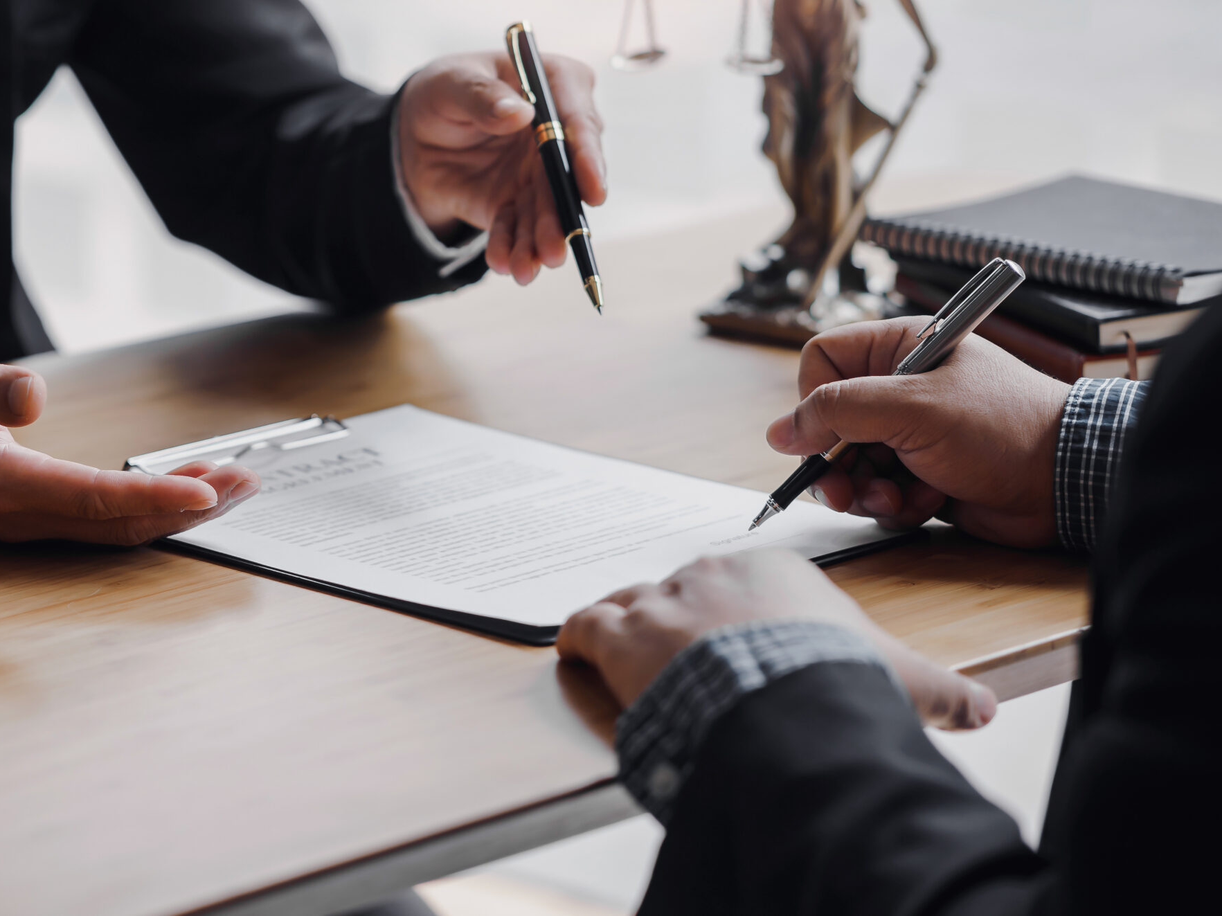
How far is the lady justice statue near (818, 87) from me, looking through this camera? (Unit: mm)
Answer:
About 1118 mm.
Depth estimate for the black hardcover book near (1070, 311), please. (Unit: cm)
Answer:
Somewhere near 97 cm.
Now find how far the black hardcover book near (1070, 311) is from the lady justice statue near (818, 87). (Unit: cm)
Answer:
20 cm
